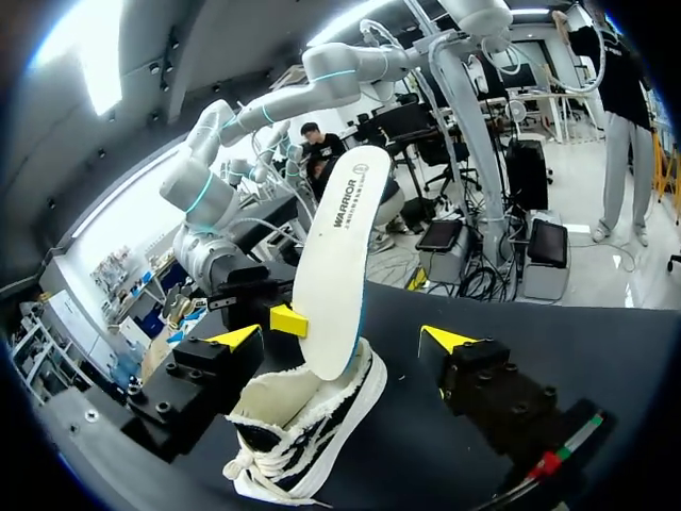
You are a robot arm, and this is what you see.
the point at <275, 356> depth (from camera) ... 35.0 centimeters
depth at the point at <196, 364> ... 6.0 centimeters
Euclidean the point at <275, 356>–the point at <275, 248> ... 198.8 centimeters
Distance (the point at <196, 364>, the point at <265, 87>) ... 582.7 centimeters
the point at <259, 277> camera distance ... 29.9 centimeters
